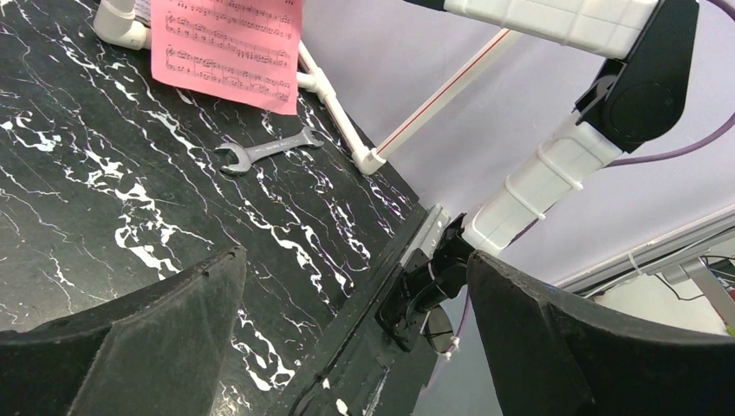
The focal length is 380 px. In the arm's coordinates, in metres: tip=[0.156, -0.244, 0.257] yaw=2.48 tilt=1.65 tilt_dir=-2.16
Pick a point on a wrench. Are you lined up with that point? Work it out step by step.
Wrench: pixel (253, 153)
Where the gripper would land, going straight down: (142, 412)
Gap right in the image ≈ 0.010 m
Gap up in the image ≈ 0.324 m
Image right, in the arm's axes = (cos(yaw), sin(yaw)) = (cos(2.48), sin(2.48)) = (-0.789, 0.614)
Image up, in the arm's axes = (-sin(yaw), cos(yaw)) = (-0.614, -0.789)
Move = gap right × image right + gap up × image up = 0.010 × (-0.789, 0.614) + 0.324 × (-0.614, -0.789) = (-0.207, -0.249) m
Target = tip + move = (0.156, -0.244) + (-0.207, -0.249) = (-0.051, -0.493) m
Distance to move = √((-0.207)² + (-0.249)²) = 0.324 m
Lined up (within 0.02 m)? 0.324 ≥ 0.02, so no
